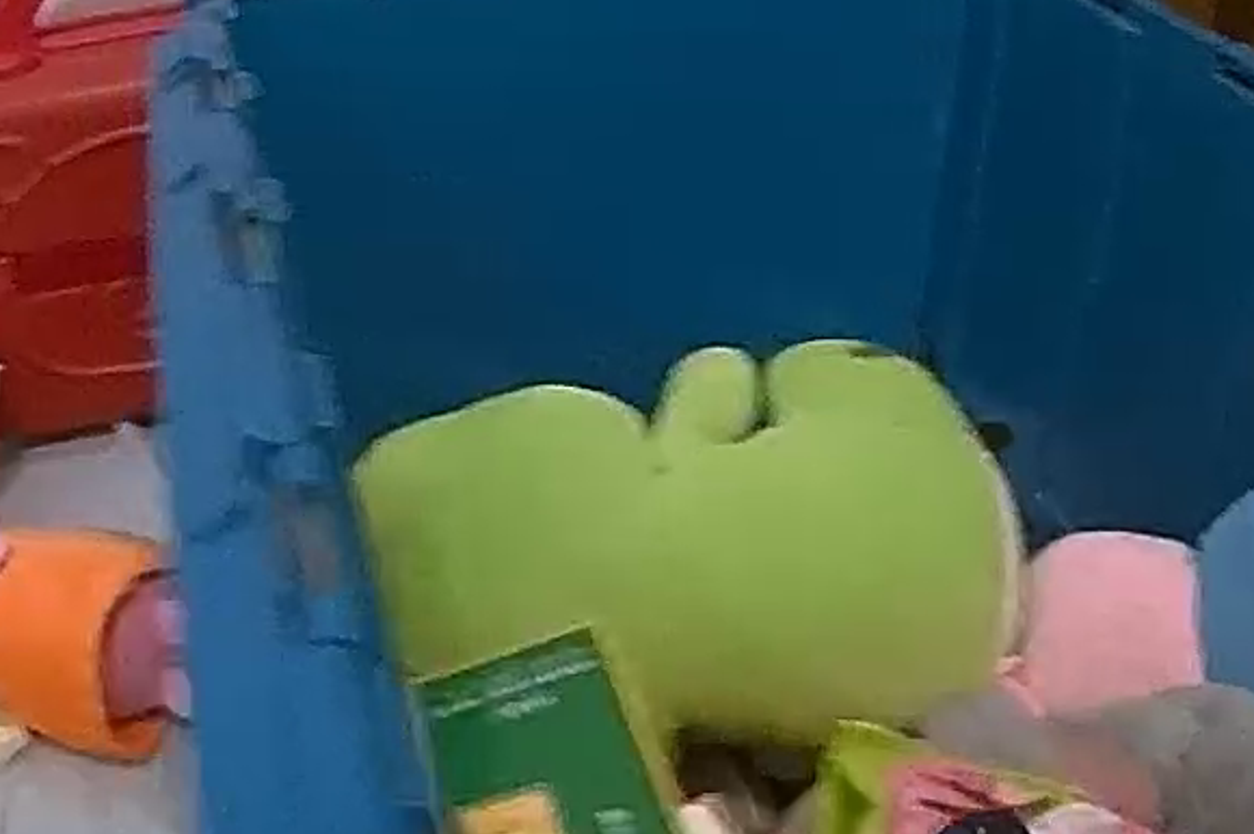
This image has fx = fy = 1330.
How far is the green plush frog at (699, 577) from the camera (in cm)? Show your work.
Real span ≈ 11.3 cm
Edges: (659, 384), (733, 739)
Span in the image = sqrt((733 - 659)^2 + (739 - 384)^2) = 363 px
Distance from the camera = focal length * real span / span in the image = 1330 * 11.3 / 363 = 41.4 cm
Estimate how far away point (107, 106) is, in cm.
67.0
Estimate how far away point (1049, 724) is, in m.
0.36
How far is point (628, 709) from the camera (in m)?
0.32
